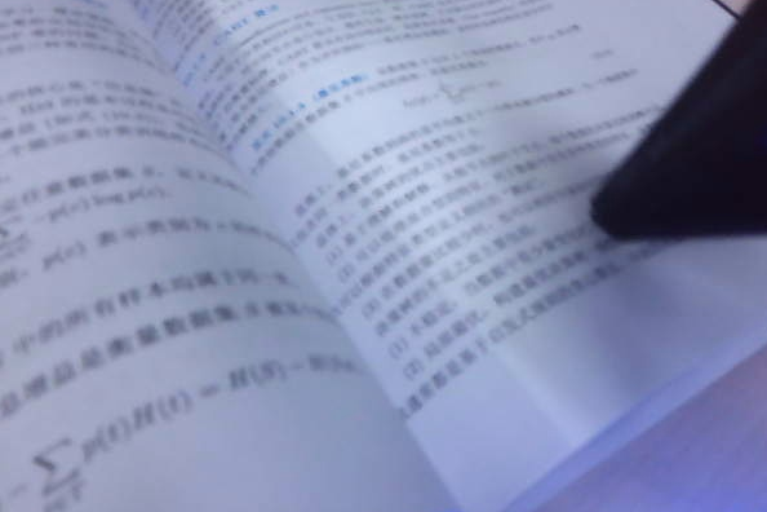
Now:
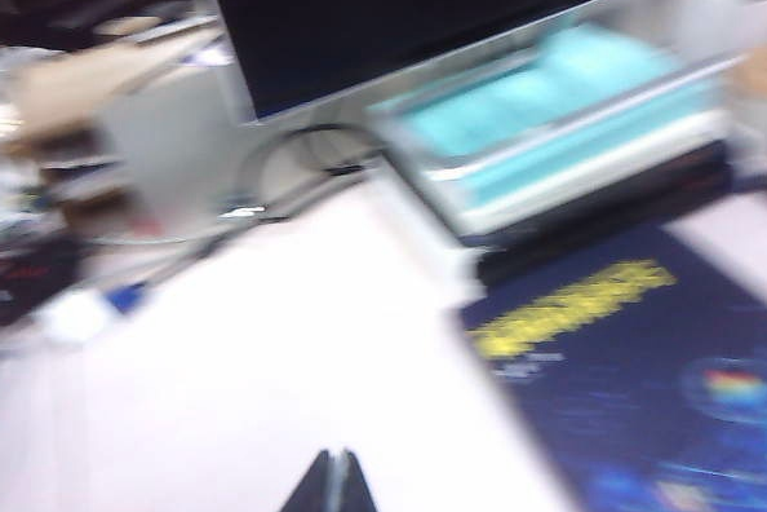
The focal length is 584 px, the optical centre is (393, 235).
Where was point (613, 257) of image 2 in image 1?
out of view
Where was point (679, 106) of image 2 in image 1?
out of view
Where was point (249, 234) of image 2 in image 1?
out of view
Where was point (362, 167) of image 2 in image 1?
out of view
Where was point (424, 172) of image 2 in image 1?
out of view
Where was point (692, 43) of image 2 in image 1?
out of view
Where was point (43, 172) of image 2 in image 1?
out of view
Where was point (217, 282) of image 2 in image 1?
out of view
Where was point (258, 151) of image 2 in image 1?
out of view
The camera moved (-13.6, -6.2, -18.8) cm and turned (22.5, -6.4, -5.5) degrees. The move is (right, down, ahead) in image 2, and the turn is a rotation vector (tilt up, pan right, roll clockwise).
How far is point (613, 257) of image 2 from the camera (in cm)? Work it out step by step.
In image 1: out of view, so can't triangulate
Depth by eye ≈ 47.8 cm
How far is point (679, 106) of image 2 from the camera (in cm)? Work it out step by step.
In image 1: out of view, so can't triangulate
Depth by eye ≈ 52.2 cm
